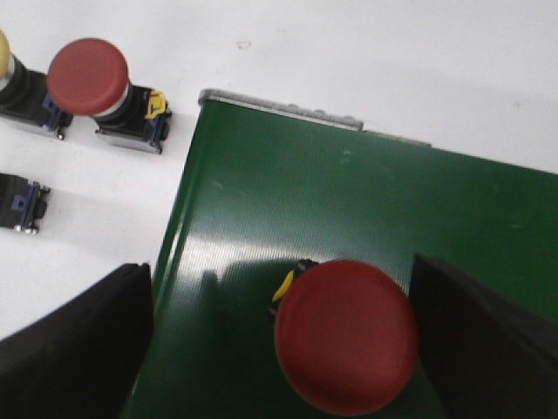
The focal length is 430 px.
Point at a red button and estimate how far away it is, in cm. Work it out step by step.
Position in the image: (347, 333)
Edges: (275, 337), (418, 337)
Apparent span = 418 - 275 = 143 px
Physical span ≈ 3.5 cm
Distance = focal length * physical span / apparent span = 430 * 3.5 / 143 = 10.5 cm
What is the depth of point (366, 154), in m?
0.199
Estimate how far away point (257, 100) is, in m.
0.204
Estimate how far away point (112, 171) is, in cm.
27.1
